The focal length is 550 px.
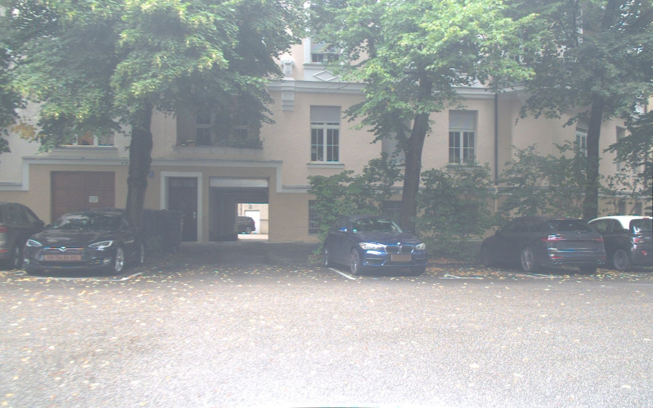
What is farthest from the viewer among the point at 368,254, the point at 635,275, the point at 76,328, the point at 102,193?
the point at 102,193

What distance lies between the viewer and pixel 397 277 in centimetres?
1230

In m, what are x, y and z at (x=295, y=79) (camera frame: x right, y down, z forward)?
(-1.54, -4.92, 23.31)

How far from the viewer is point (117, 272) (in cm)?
1228

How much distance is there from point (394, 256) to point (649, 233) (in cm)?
716

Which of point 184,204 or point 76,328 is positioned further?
point 184,204

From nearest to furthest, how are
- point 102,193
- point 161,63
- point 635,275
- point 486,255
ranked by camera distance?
point 161,63 → point 635,275 → point 486,255 → point 102,193

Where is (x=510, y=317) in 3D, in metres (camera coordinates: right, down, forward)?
(2.45, 1.52, 7.51)

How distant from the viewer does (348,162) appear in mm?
23564

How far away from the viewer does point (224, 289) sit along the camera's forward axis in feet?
32.9

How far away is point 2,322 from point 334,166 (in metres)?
17.3

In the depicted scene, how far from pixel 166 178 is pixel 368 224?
34.0 ft

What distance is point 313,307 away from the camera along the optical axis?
8117 millimetres

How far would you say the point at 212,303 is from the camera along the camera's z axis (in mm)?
8519

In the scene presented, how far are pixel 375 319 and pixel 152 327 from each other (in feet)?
9.34

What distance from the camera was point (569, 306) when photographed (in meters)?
8.39

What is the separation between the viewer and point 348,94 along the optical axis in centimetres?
2350

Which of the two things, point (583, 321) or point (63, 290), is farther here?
point (63, 290)

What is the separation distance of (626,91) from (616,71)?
0.68 metres

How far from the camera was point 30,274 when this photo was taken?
39.7 ft

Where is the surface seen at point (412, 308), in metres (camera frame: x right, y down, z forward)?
(1.16, 1.50, 7.96)

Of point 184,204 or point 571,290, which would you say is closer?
point 571,290

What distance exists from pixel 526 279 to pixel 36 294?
31.5ft
